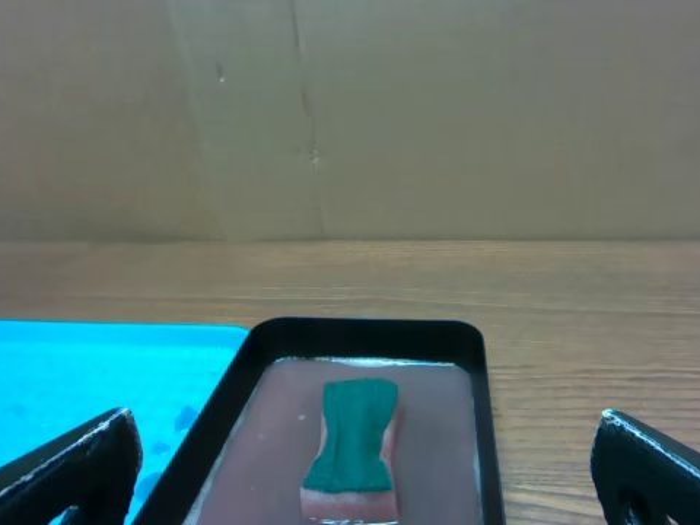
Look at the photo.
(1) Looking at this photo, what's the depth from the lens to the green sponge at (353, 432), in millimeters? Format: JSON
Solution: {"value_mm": 300}
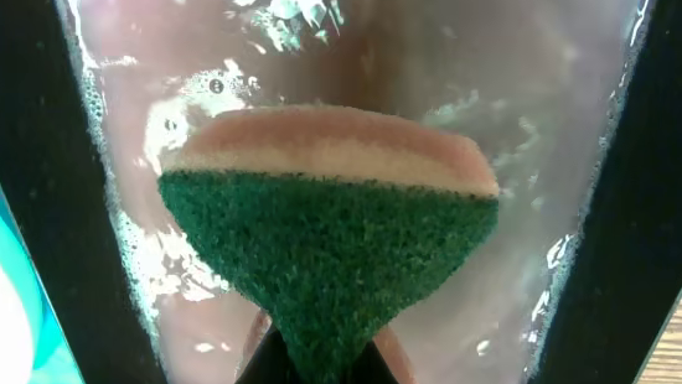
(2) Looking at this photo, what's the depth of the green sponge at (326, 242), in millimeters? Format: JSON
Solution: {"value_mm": 66}
